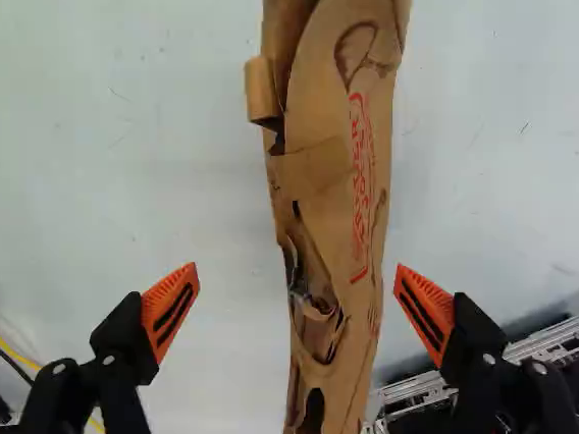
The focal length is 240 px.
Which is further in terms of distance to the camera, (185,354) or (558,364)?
(185,354)

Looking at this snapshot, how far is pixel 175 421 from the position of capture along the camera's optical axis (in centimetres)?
68.0

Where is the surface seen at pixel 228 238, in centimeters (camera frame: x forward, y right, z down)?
(45.8, -11.2, 4.1)

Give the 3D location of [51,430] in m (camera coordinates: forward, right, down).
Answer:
(0.081, -0.082, 0.073)

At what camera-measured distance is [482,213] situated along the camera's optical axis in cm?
40.9

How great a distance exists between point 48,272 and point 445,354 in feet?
2.321

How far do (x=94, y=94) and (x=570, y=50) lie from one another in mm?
699

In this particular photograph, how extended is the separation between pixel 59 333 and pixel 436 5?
0.963 meters

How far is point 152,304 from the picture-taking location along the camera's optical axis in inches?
5.26

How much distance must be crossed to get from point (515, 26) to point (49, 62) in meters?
0.671

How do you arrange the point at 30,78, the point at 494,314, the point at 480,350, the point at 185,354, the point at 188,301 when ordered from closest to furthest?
the point at 480,350, the point at 188,301, the point at 30,78, the point at 494,314, the point at 185,354

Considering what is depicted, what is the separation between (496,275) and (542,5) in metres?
0.427

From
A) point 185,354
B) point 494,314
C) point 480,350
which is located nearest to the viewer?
point 480,350

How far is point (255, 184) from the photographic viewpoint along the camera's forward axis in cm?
41.6

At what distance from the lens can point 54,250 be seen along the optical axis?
494 millimetres

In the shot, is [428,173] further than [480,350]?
Yes

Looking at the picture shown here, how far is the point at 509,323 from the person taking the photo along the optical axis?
1.596 feet

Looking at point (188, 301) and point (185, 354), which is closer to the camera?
point (188, 301)

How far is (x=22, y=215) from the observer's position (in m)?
0.470

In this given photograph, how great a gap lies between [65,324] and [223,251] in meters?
0.446

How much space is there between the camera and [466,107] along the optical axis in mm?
351

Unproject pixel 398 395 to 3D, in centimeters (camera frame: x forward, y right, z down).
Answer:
(48.9, 22.4, 36.9)

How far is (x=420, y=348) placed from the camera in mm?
526
